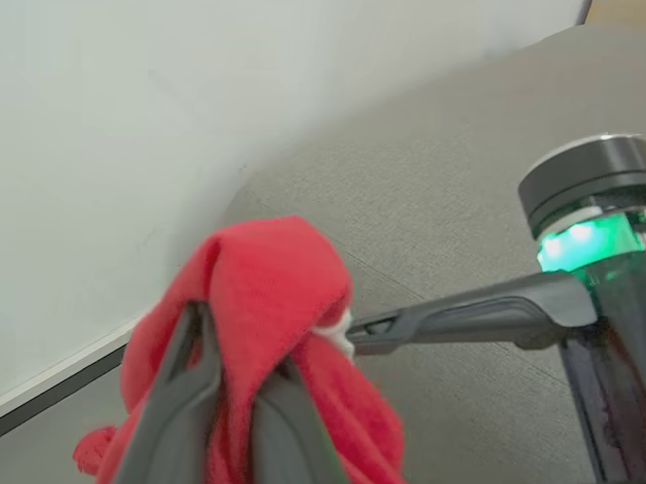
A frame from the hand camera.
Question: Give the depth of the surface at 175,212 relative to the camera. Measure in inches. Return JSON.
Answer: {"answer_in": 28.3}

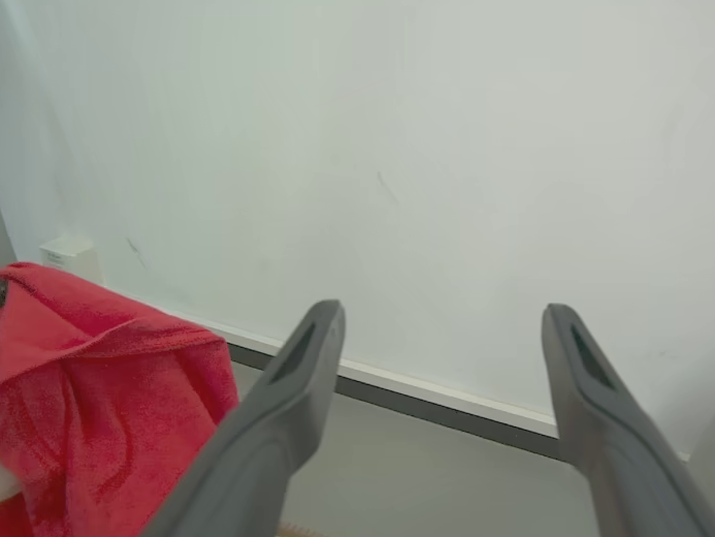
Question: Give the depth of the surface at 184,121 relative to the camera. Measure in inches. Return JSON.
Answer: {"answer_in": 30.4}

